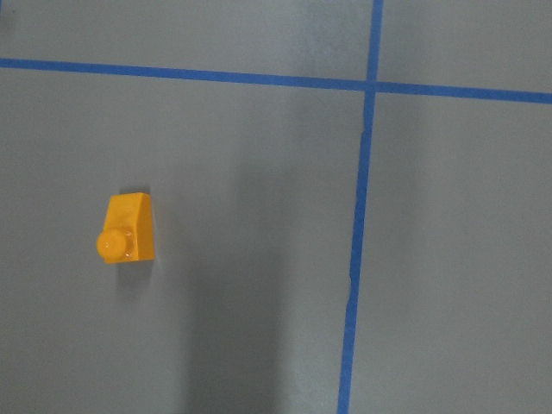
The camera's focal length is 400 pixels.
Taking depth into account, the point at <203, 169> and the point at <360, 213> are 0.157 meters apart.
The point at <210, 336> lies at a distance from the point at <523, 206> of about 0.312 meters.
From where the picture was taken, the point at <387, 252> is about 0.368 meters away.
